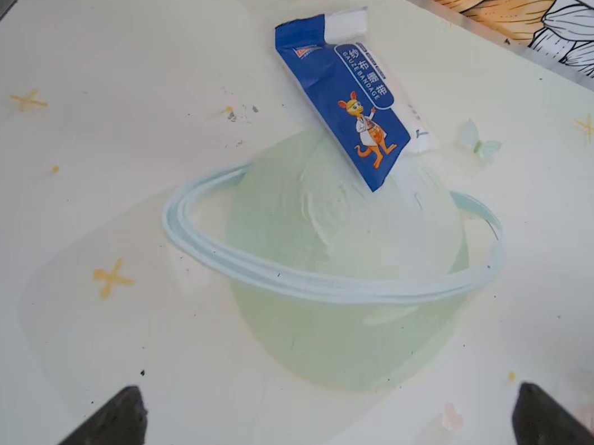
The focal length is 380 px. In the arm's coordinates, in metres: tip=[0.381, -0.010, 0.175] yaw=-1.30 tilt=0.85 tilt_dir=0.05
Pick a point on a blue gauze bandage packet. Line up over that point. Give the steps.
Blue gauze bandage packet: pixel (340, 75)
Where the gripper would land: (270, 370)
Offset right in the image ≈ 0.041 m
Offset up in the image ≈ 0.209 m
Image right, in the arm's axes = (cos(yaw), sin(yaw)) = (cos(-1.30), sin(-1.30)) = (0.267, -0.964)
Image up, in the arm's axes = (-sin(yaw), cos(yaw)) = (0.964, 0.267)
Move = offset right × image right + offset up × image up = 0.041 × (0.267, -0.964) + 0.209 × (0.964, 0.267) = (0.212, 0.016) m
Goal = tip + move = (0.381, -0.010) + (0.212, 0.016) = (0.593, 0.006) m
Distance to move = √(0.212² + 0.016²) = 0.213 m
Already lined up (within 0.02 m)? 0.213 ≥ 0.02, so no
